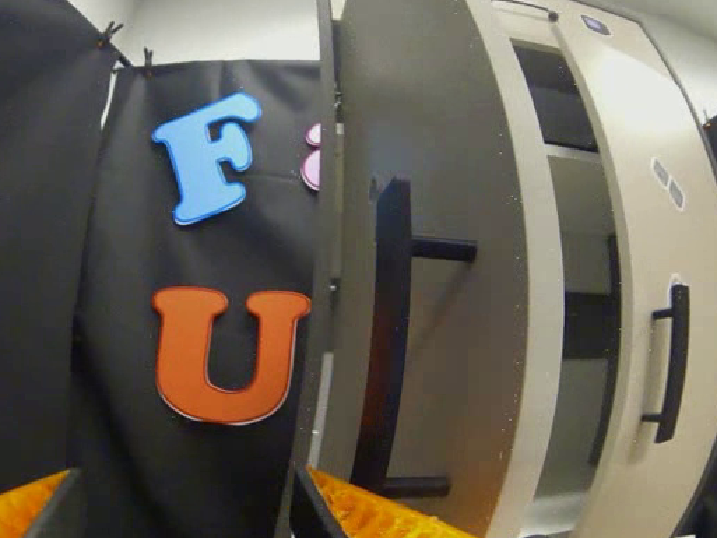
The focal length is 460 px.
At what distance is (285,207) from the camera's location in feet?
3.179

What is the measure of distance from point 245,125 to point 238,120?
0.073ft

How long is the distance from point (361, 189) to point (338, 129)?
0.118 meters

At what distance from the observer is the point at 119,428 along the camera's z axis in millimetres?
804

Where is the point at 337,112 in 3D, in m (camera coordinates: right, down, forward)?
(-0.011, -0.170, 0.410)

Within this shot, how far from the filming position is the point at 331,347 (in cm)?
36.3

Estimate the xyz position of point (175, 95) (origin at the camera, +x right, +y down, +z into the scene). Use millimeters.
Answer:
(-440, -520, 1009)

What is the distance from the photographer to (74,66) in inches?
29.79

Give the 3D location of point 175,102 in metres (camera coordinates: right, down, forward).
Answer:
(-0.438, -0.494, 1.003)

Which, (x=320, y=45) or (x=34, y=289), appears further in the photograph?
(x=34, y=289)

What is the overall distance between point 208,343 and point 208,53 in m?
1.368

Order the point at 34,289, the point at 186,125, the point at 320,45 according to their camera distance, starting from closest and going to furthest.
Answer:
the point at 320,45, the point at 34,289, the point at 186,125

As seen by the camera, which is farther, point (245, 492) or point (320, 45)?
point (245, 492)

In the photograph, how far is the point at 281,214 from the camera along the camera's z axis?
3.166ft

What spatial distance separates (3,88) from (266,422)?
0.897 metres

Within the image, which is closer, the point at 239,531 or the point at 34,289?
the point at 34,289

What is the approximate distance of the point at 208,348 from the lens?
87.7 cm

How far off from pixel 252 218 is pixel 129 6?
1570 millimetres

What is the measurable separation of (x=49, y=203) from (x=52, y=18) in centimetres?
47.1

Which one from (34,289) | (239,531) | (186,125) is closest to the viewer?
(34,289)

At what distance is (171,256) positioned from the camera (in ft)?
2.986

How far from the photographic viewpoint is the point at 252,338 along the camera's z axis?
900mm

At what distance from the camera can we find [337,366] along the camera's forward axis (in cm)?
33.9
